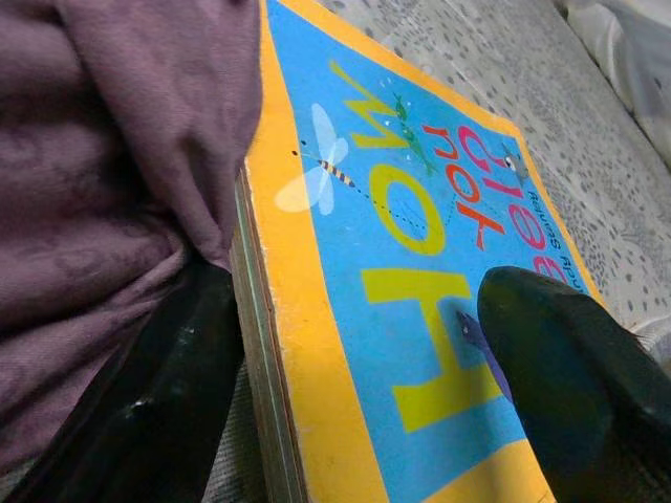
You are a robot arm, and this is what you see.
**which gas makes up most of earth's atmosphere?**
Nitrogen

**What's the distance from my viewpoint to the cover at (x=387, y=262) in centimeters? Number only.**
11.0

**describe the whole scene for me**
Two black gripper fingers are on either side of a thick children's board book with a blue cover and a yellow-orange border. A purple cloth is bunched up on the left and partly overlaps the book. Behind it is a pale speckled fabric surface, with some whitish material in the top right corner.

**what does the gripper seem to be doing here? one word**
Grasping

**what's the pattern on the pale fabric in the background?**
It's covered in small dark speckles or spots.

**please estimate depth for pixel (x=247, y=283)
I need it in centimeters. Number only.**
8.5

